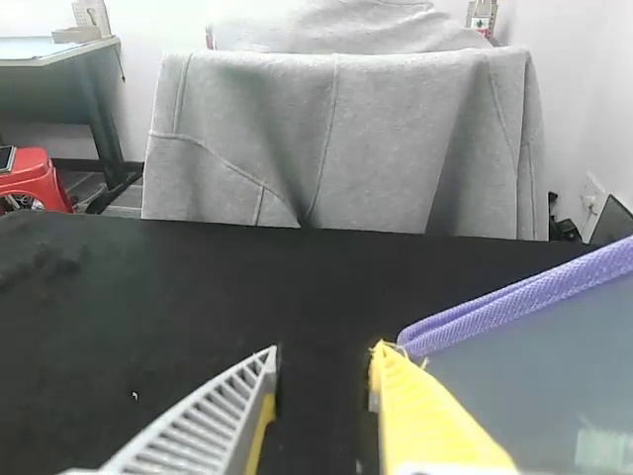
Checking: how far is the point at (505, 277) from my camera right now? Round it. About 43 cm from the camera.
